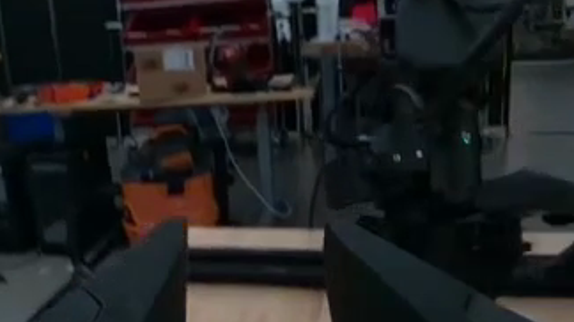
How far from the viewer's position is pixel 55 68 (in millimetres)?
4578

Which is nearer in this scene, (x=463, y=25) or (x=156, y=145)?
(x=463, y=25)

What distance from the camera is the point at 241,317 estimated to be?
640 mm

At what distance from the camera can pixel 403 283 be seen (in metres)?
0.080

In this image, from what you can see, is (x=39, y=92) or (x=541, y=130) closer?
(x=39, y=92)

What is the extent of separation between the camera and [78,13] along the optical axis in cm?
446.7

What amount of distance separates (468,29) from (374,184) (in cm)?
11.0

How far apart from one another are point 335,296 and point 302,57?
262.3 cm

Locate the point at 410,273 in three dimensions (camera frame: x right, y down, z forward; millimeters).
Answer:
(17, 16, 83)

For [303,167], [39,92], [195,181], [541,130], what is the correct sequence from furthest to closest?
[541,130] → [303,167] → [39,92] → [195,181]

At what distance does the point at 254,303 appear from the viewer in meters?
0.670

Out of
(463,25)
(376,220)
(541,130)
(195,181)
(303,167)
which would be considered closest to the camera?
(463,25)

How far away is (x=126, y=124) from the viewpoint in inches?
132.20

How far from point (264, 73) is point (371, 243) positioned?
9.410 ft

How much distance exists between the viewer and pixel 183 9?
378.8cm

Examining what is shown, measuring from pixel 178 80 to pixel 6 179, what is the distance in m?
1.032

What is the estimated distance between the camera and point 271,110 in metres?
2.994

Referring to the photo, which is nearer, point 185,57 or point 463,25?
point 463,25

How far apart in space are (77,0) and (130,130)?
174.1 cm

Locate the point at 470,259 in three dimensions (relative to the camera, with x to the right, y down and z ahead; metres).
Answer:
(0.108, 0.059, 0.360)

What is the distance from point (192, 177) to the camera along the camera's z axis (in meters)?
2.699

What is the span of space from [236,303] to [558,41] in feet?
17.976

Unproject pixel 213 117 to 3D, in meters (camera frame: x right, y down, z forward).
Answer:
(-0.428, -0.248, 3.259)
